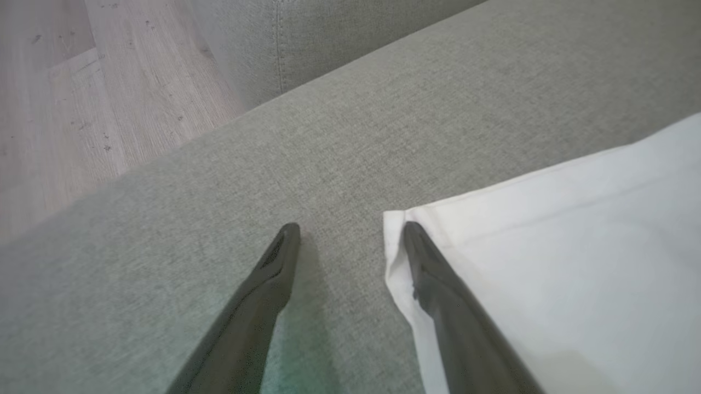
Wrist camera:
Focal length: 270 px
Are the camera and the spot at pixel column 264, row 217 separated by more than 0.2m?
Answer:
Nope
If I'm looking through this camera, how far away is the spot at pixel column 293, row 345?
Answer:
Roughly 0.090m
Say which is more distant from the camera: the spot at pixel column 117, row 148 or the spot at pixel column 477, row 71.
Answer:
The spot at pixel column 117, row 148
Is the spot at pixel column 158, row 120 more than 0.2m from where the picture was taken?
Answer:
Yep
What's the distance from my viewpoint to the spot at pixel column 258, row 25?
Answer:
Roughly 0.231m
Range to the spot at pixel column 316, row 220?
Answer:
Roughly 0.109m
